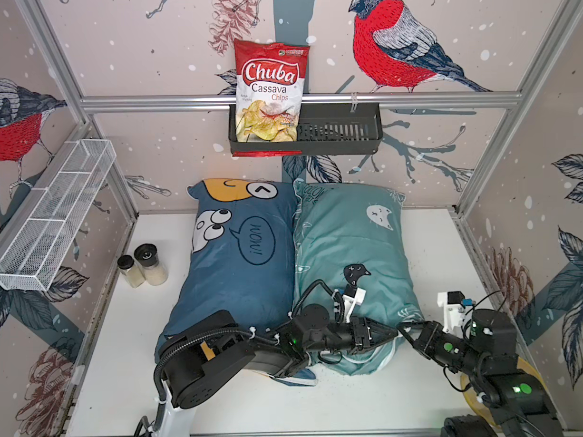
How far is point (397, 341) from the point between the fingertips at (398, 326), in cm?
3.4
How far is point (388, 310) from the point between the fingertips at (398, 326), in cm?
9.1
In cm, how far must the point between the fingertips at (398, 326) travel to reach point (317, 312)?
20.9
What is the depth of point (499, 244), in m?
1.075
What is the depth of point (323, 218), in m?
0.995
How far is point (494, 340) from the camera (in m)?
0.557
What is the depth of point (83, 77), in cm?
91.2
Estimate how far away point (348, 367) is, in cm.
83.8
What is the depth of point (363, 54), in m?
0.897
